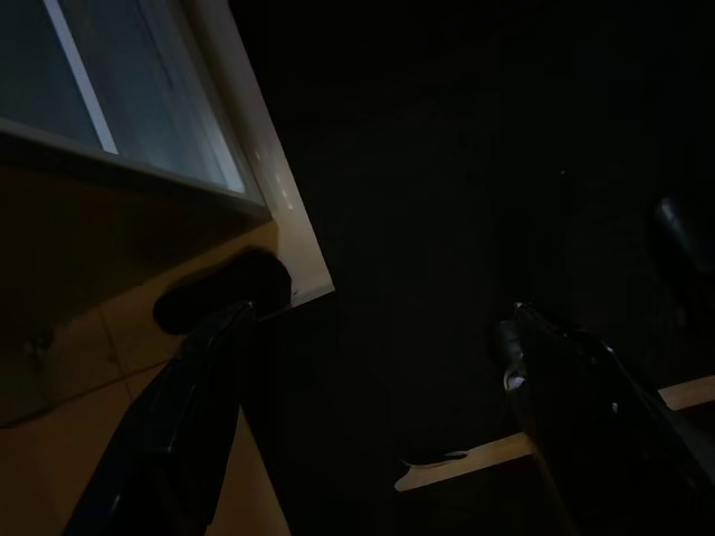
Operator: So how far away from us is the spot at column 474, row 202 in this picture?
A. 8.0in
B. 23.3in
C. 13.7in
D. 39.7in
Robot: B. 23.3in
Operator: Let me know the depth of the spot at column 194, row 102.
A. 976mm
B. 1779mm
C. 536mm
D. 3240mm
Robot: C. 536mm
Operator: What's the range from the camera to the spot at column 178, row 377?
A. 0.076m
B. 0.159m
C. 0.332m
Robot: A. 0.076m
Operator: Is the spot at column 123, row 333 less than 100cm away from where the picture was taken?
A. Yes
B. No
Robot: A. Yes
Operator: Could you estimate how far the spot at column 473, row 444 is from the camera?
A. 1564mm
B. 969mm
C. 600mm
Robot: C. 600mm
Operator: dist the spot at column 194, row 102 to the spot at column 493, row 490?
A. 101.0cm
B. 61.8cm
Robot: B. 61.8cm
